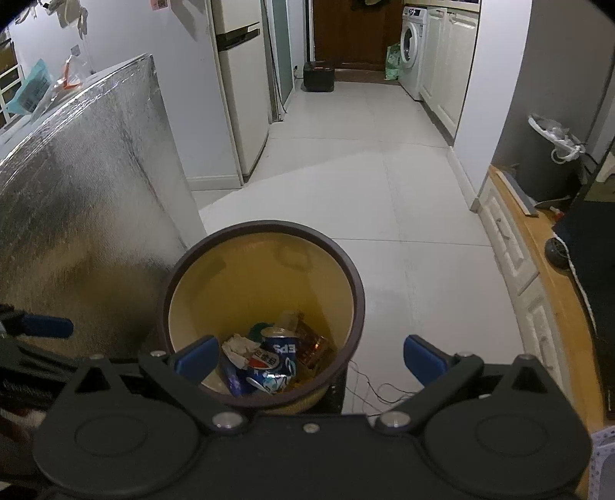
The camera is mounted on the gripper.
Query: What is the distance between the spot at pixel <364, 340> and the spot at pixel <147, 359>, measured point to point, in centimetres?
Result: 79.9 cm
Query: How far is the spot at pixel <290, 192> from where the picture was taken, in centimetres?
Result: 124.5 cm
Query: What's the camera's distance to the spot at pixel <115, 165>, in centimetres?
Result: 32.7 cm
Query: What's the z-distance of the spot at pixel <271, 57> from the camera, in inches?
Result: 52.1 in
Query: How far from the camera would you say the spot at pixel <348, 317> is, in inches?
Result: 14.0 in
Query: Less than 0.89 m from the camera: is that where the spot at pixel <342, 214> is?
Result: nope
